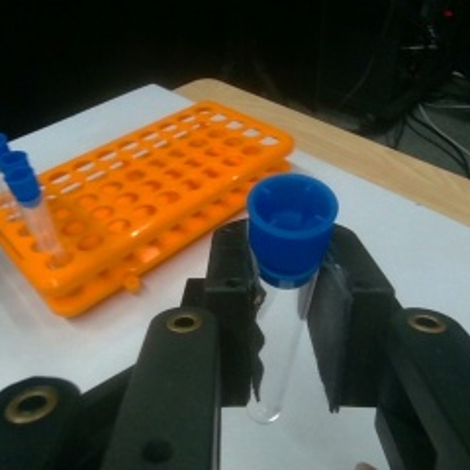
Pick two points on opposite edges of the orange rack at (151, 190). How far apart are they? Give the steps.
True size ≈ 24.0 cm
Edges: (16, 265), (291, 137)
Size in the image = √((291 - 16)² + (265 - 137)²) = 303 px
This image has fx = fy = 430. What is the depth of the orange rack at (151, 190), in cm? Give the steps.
Depth = focal length · true size / size in the image = 430 · 24.0 / 303 = 34.1 cm
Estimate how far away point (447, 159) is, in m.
1.536
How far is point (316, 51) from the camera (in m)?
1.443
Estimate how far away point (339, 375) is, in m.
0.079
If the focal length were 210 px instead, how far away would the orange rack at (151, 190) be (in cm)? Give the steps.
Depth = focal length · true size / size in the image = 210 · 24.0 / 303 = 16.6 cm
